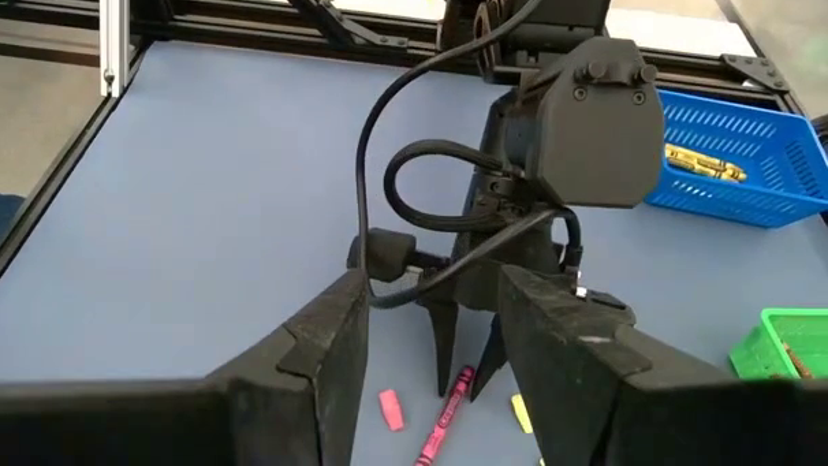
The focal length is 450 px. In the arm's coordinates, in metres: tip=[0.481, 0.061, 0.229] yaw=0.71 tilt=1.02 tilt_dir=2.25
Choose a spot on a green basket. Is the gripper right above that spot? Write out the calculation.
Green basket: at (795, 327)
Going straight down, the gripper lands at: (385, 462)
Gap right in the image ≈ 0.293 m
Gap up in the image ≈ 0.083 m
Image right, in the arm's axes = (cos(yaw), sin(yaw)) = (cos(0.71), sin(0.71)) = (0.758, 0.652)
Image up, in the arm's axes = (-sin(yaw), cos(yaw)) = (-0.652, 0.758)
Move = gap right × image right + gap up × image up = 0.293 × (0.758, 0.652) + 0.083 × (-0.652, 0.758) = (0.168, 0.254) m
Target = tip + move = (0.481, 0.061) + (0.168, 0.254) = (0.649, 0.315) m
Length of the move = √(0.168² + 0.254²) = 0.305 m
Lined up (within 0.02 m)? 0.305 ≥ 0.02, so no
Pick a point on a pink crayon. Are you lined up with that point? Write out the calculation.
Pink crayon: at (443, 418)
Going straight down, the gripper lands at: (385, 462)
Gap right in the image ≈ 0.039 m
Gap up in the image ≈ 0.027 m
Image right, in the arm's axes = (cos(yaw), sin(yaw)) = (cos(0.71), sin(0.71)) = (0.758, 0.652)
Image up, in the arm's axes = (-sin(yaw), cos(yaw)) = (-0.652, 0.758)
Move = gap right × image right + gap up × image up = 0.039 × (0.758, 0.652) + 0.027 × (-0.652, 0.758) = (0.012, 0.046) m
Target = tip + move = (0.481, 0.061) + (0.012, 0.046) = (0.493, 0.107) m
Length of the move = √(0.012² + 0.046²) = 0.048 m
Lined up (within 0.02 m)? 0.048 ≥ 0.02, so no
